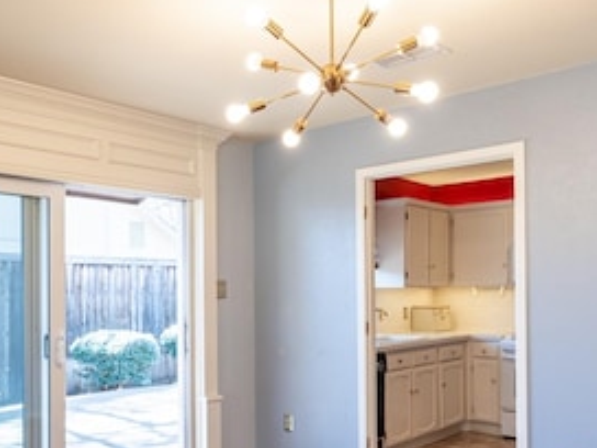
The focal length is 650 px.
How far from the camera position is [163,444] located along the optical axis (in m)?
5.37

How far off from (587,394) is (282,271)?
2115mm

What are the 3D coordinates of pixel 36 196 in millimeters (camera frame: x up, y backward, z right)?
(157, -3579, -1508)

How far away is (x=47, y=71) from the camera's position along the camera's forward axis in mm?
3322

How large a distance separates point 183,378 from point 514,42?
289 cm

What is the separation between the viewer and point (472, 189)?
665 cm

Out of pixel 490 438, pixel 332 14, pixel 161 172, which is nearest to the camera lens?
pixel 332 14

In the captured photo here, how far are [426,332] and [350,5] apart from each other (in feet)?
14.4

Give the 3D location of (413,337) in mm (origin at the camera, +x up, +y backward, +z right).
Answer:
(-1007, -5769, 975)

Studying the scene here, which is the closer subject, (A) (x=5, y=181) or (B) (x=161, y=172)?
(A) (x=5, y=181)

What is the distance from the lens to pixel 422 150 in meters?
4.16

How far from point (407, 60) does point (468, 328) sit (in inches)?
158

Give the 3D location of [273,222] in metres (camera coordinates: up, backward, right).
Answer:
(-0.01, -4.87, -0.21)

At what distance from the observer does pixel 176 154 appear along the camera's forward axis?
14.4 ft

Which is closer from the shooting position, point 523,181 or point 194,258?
point 523,181

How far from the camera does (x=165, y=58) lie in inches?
128

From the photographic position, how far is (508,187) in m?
6.46

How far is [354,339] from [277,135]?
5.21ft

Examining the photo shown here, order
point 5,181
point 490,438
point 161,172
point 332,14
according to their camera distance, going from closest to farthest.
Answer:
point 332,14 < point 5,181 < point 161,172 < point 490,438

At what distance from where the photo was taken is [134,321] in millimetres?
8245

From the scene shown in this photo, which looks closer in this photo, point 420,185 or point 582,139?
point 582,139

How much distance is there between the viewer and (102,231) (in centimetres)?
814

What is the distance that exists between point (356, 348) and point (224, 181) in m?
1.53
